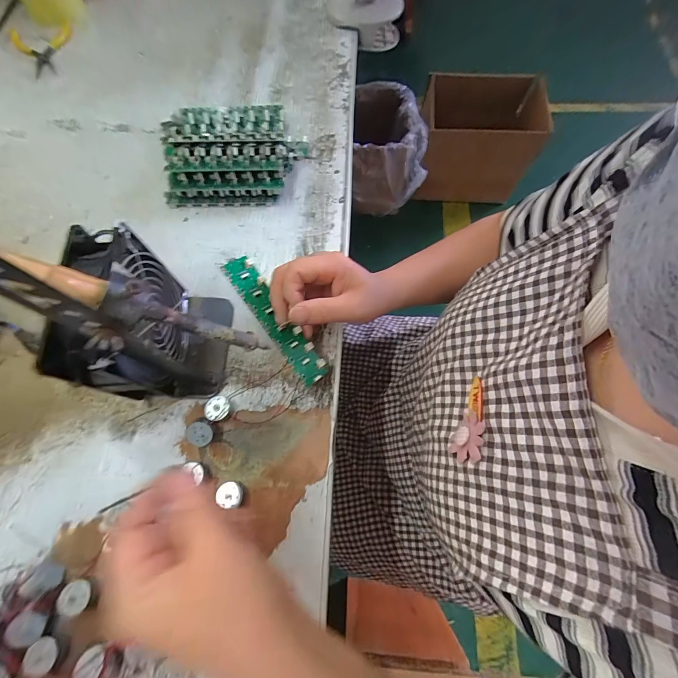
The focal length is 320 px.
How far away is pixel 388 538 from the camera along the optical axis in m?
0.461

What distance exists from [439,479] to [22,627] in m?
0.342

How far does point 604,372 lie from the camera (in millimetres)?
185

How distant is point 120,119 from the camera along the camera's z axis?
457 mm

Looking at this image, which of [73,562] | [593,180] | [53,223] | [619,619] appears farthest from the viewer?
[53,223]

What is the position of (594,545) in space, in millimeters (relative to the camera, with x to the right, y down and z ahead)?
(126, 101, 157)

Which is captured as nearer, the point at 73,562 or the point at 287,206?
the point at 73,562

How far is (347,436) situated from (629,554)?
42.2 cm

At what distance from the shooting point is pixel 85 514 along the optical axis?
0.935 feet

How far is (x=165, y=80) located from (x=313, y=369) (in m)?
0.510

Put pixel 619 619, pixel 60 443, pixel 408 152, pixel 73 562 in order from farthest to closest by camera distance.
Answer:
pixel 408 152 → pixel 60 443 → pixel 73 562 → pixel 619 619

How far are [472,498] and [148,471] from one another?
0.918ft

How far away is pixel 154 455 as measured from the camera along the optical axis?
30.2 centimetres

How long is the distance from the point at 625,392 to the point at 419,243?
120.1 cm

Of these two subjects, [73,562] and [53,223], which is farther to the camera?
[53,223]

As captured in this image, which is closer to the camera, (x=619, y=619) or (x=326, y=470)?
(x=619, y=619)

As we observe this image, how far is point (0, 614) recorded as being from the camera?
0.809ft

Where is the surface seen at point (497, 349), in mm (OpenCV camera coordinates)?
(123, 8, 247)

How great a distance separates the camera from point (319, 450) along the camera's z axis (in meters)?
0.304

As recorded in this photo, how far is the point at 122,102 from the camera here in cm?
47.7

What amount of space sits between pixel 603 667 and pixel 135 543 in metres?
0.237

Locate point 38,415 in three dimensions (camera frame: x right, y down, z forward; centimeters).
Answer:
(-29.5, 7.5, 31.4)

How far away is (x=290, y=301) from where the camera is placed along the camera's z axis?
284 millimetres
